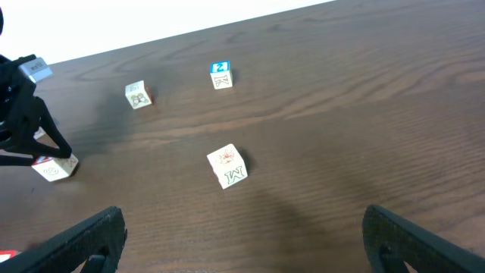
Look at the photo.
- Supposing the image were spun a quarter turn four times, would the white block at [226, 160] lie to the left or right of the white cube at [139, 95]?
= right
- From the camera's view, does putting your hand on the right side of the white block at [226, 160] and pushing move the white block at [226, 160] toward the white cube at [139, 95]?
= yes
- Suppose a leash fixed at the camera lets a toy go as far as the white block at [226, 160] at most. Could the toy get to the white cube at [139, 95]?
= no
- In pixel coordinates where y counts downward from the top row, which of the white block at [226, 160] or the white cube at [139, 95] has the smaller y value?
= the white cube
